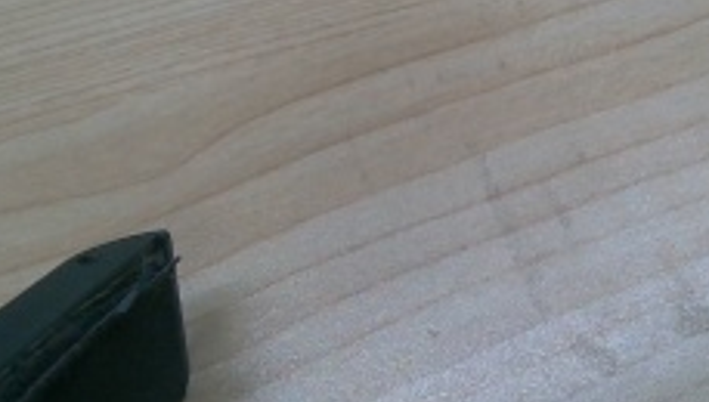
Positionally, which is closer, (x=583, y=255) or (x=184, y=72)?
(x=583, y=255)

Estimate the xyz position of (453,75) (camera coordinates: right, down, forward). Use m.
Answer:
(0.019, -0.023, 0.125)

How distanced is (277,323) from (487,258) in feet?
0.12

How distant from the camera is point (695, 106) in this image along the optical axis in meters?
0.12

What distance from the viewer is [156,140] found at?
126 mm

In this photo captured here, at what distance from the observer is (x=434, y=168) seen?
0.383 feet

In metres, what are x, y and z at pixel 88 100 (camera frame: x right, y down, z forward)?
(-0.048, -0.018, 0.131)

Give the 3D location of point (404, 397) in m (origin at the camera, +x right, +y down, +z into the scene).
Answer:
(0.008, 0.030, 0.101)

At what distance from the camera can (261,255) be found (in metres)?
0.11

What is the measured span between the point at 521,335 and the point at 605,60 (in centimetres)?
5.6

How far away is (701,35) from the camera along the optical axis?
12.2 centimetres

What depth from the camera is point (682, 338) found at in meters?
0.10

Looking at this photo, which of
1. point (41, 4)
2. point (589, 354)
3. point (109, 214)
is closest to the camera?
point (589, 354)

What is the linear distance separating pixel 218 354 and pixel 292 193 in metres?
0.03

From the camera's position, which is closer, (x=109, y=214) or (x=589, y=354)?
(x=589, y=354)

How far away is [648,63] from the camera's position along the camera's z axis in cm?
12.0

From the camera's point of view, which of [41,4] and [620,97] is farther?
[41,4]

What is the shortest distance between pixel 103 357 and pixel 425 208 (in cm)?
5.7

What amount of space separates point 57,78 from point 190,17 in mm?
27

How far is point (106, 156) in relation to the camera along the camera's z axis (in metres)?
0.13

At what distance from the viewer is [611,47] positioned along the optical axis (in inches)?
4.84

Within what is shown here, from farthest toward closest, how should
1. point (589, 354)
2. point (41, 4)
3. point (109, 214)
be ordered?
point (41, 4) > point (109, 214) > point (589, 354)
